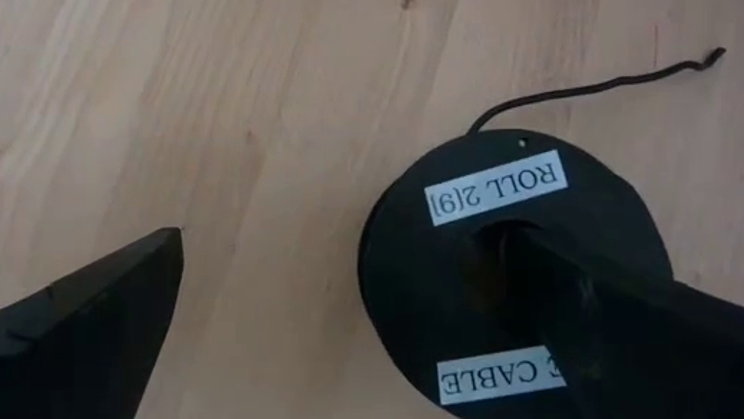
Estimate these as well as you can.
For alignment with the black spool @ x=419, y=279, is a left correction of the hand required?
no
